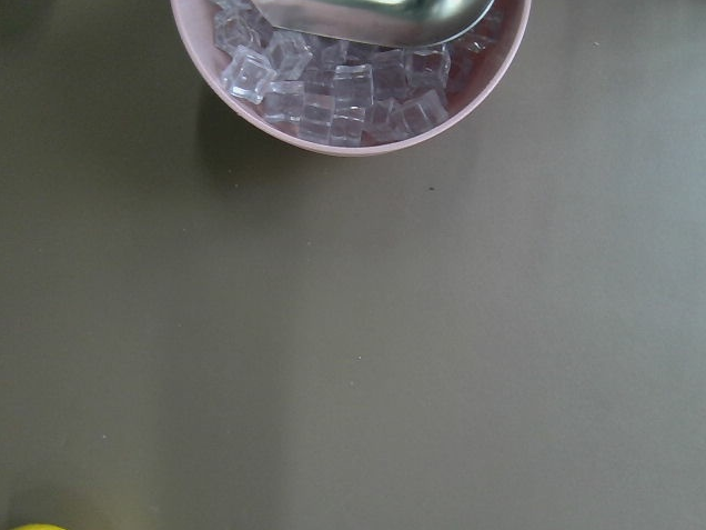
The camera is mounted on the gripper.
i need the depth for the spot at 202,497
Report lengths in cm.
36 cm.

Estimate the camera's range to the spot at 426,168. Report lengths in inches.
14 in.

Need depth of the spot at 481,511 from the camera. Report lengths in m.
0.37 m.

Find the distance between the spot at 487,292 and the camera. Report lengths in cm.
37 cm.

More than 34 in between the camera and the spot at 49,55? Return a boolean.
False

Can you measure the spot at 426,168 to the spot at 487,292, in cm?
10 cm.

